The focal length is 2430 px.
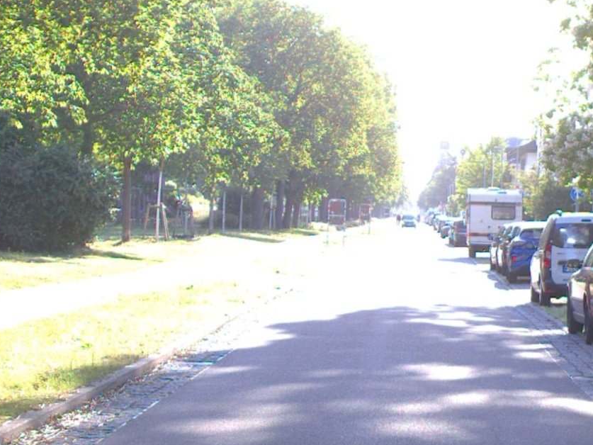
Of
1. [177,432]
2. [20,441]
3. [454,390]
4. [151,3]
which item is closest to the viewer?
[20,441]

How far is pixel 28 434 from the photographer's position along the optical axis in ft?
52.4

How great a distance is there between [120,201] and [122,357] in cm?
3467

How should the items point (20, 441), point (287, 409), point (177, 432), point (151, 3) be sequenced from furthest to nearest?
point (151, 3), point (287, 409), point (177, 432), point (20, 441)

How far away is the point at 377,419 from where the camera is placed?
18518mm

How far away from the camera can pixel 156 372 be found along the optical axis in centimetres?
2321

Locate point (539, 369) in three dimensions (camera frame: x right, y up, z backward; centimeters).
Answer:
(267, -161, -2662)

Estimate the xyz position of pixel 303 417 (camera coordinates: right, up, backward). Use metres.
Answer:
(0.06, -1.49, -18.67)

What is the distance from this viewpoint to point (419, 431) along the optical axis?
1761cm

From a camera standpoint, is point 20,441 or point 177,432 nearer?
point 20,441

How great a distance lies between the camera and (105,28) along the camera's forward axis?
132 ft

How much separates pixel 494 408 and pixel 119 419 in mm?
3565

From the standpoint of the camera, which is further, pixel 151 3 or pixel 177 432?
pixel 151 3

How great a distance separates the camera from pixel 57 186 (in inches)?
2333

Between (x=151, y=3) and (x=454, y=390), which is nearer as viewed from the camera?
(x=454, y=390)

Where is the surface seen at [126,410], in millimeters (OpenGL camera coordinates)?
(-1336, -1469, -19189)

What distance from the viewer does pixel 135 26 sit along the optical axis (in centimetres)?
4115

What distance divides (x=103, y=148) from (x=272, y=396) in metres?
42.1

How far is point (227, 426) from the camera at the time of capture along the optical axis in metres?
17.7

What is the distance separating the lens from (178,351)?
86.4 ft

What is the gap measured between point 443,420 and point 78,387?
3261 mm

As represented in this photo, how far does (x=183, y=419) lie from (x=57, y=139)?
1691 inches

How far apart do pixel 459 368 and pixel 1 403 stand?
877 centimetres
